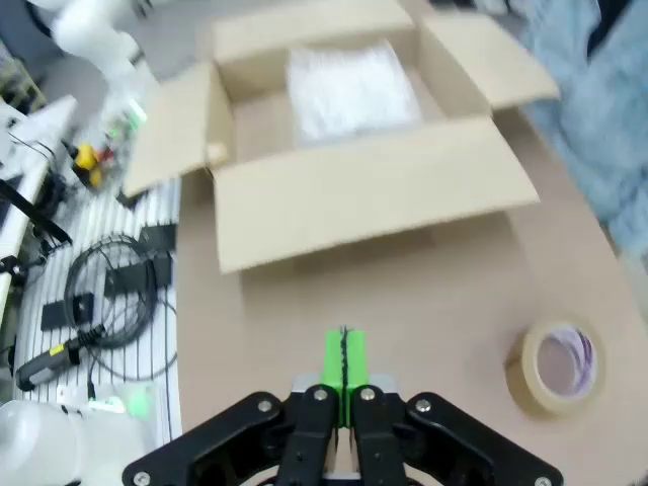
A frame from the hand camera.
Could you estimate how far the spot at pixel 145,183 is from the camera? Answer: approx. 16.0 inches
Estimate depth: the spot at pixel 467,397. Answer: approx. 13.5 inches
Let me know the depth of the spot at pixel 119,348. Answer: approx. 22.3 inches
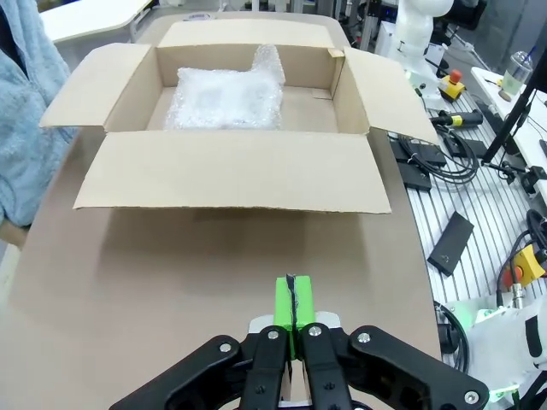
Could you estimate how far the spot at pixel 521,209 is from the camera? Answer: approx. 25.3 inches
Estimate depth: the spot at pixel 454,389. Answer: approx. 2.5 inches
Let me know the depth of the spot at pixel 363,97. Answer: approx. 16.4 inches
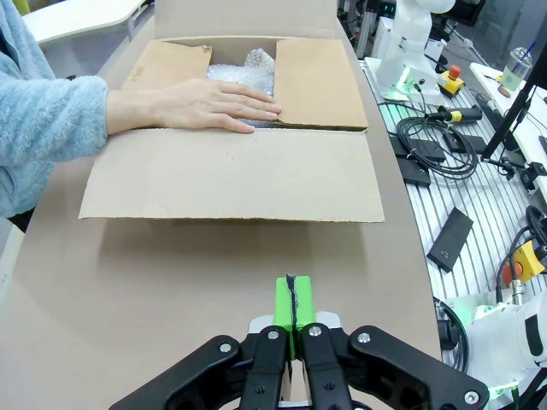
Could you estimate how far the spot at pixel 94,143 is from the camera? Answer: approx. 13.0 inches
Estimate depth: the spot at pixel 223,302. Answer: approx. 13.8 inches
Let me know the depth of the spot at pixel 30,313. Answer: approx. 12.3 inches
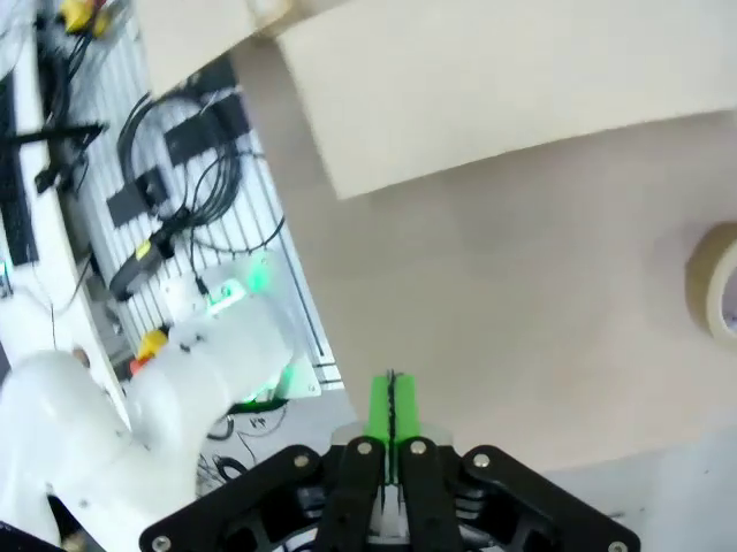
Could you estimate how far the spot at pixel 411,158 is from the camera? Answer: approx. 9.8 inches
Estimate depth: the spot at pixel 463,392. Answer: approx. 15.9 inches
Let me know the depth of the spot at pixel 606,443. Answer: approx. 14.8 inches
